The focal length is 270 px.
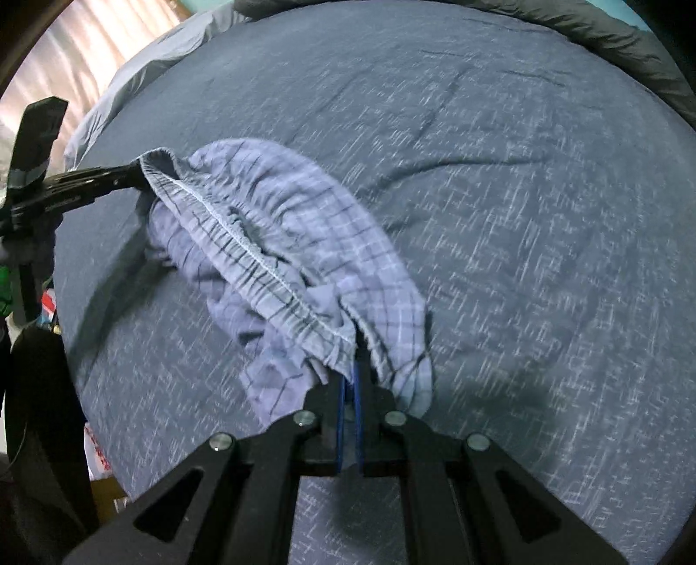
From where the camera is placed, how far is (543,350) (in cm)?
9.8

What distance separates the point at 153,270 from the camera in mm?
173

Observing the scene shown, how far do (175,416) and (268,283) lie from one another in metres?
0.11

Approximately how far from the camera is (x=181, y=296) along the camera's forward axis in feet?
0.52

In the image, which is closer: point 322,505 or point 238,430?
point 322,505

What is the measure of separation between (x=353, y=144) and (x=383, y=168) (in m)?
0.03

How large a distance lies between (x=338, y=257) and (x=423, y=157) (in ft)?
0.28

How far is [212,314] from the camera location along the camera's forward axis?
0.14 metres

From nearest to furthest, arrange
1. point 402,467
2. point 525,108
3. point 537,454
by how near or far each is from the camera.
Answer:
1. point 402,467
2. point 537,454
3. point 525,108

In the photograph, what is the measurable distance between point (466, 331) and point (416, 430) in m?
0.06

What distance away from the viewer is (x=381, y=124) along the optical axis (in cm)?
16.0

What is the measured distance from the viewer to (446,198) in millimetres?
131

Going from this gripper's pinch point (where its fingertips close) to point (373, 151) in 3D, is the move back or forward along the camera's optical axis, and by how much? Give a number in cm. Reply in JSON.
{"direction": "forward", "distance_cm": 2.3}

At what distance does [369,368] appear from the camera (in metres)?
0.10

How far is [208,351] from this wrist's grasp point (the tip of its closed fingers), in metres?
0.08

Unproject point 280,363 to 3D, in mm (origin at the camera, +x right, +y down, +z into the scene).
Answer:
(-31, 29, 117)

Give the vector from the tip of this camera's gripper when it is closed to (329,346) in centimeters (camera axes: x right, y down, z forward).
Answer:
(-0.9, -1.7, -1.9)

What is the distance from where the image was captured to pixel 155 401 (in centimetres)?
13.7

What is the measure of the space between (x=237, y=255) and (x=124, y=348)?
0.475 feet

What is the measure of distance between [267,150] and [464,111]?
147 mm

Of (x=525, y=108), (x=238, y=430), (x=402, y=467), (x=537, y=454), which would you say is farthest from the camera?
(x=525, y=108)

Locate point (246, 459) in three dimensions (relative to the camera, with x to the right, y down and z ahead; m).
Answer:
(-0.029, 0.045, 0.062)

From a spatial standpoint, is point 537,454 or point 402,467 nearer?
point 402,467

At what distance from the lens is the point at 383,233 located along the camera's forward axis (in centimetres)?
12.9

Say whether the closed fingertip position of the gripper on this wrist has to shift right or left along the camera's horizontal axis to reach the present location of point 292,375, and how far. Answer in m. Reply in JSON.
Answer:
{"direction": "left", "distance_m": 0.026}

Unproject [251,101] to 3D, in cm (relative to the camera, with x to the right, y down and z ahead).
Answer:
(-10.5, -21.3, 21.5)

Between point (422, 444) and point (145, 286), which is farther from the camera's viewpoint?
point (145, 286)
